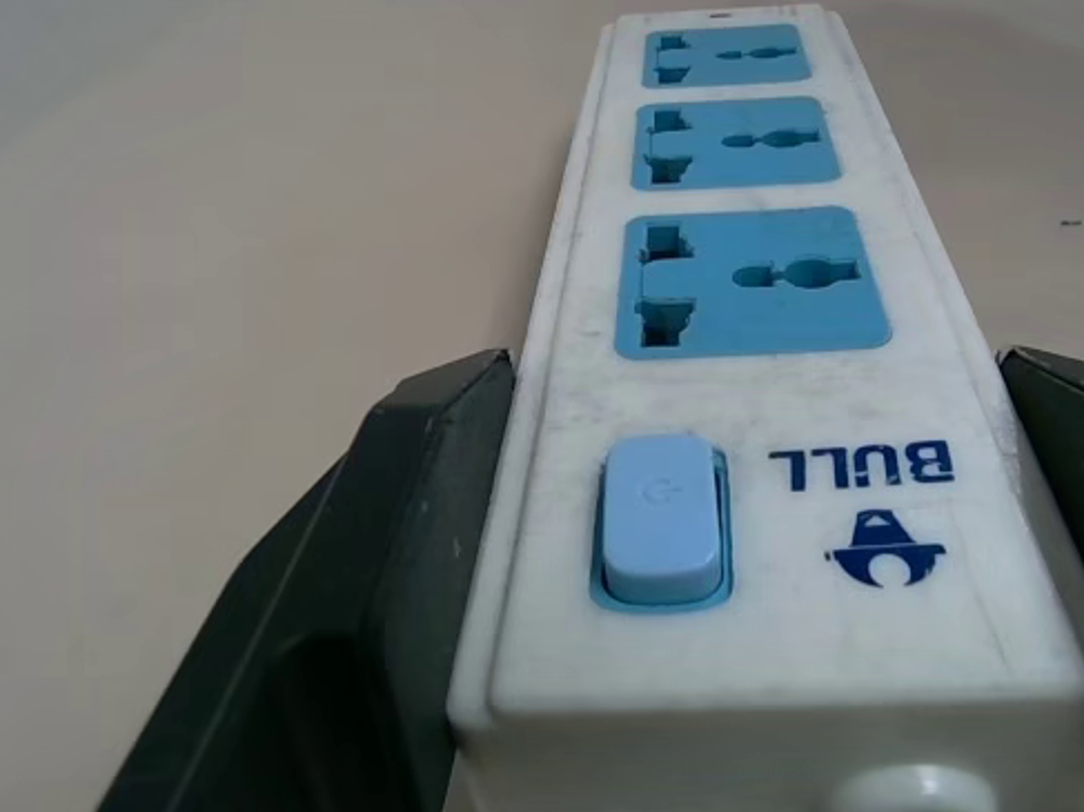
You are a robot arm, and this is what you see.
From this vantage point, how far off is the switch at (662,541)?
7.7 centimeters
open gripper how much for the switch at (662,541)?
1.1 centimeters
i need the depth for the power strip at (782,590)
7.6 centimeters
